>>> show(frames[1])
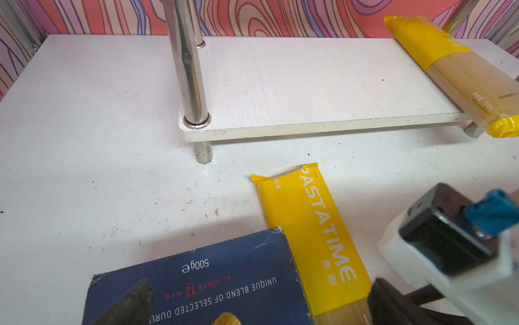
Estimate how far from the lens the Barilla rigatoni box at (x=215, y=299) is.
about 0.145 metres

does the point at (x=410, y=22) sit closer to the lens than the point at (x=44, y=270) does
no

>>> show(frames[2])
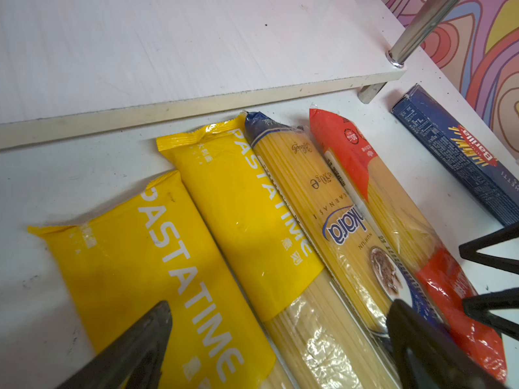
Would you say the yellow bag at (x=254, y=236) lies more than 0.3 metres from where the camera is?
no

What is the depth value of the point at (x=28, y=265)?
about 0.150 metres

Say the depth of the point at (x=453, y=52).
about 0.516 metres

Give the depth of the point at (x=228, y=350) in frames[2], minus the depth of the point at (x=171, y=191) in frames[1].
-0.130 metres

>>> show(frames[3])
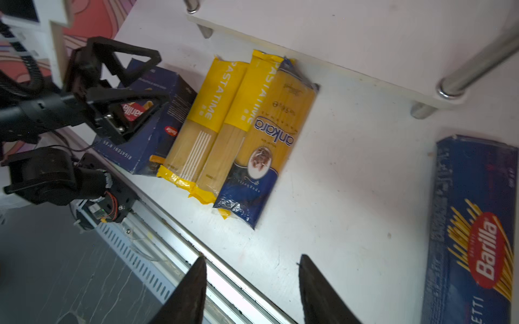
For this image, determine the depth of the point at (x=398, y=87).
about 0.256 metres

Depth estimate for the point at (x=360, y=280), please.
about 0.279 metres

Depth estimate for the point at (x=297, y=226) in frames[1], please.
about 0.228 metres

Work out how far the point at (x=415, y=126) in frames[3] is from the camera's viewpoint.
about 0.297 metres

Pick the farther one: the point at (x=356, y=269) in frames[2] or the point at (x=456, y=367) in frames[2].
the point at (x=356, y=269) in frames[2]

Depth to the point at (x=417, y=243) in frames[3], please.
about 0.270 metres

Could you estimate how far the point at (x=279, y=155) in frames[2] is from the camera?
about 0.197 metres

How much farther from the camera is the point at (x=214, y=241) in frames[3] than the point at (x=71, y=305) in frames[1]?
0.153 metres

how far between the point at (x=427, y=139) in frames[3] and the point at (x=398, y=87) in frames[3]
about 0.105 metres

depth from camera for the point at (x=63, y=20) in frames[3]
about 0.172 metres

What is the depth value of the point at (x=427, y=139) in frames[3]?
about 0.289 metres

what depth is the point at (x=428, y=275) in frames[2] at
about 0.194 metres

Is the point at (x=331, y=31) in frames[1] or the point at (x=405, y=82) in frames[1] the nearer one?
the point at (x=405, y=82) in frames[1]

